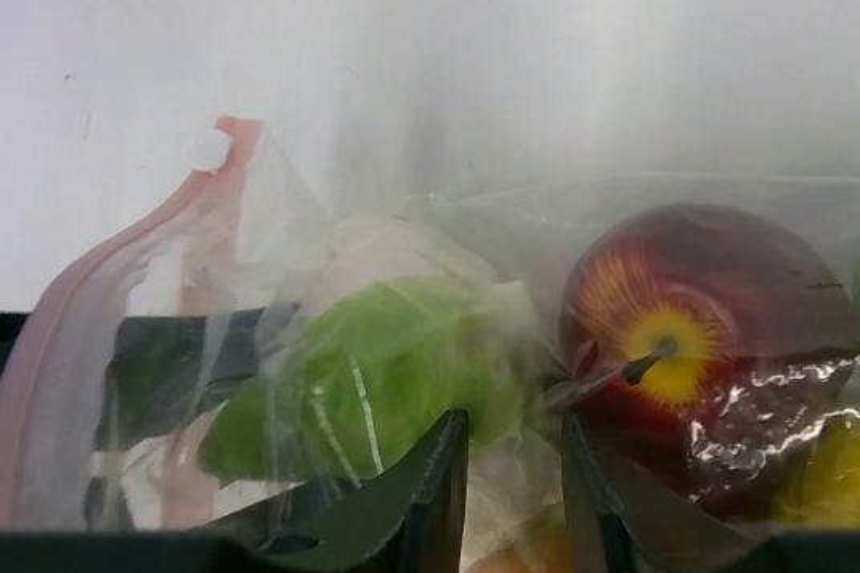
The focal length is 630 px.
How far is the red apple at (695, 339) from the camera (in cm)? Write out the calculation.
True span ~ 6.9 cm
Edge pixels: (575, 266), (821, 415)
Apparent span = sqrt((821 - 575)**2 + (415 - 266)**2) = 288 px
Depth = focal length * true span / apparent span = 630 * 6.9 / 288 = 15.1 cm
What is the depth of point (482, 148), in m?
0.25
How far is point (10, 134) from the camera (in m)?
0.35
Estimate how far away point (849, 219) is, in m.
0.20
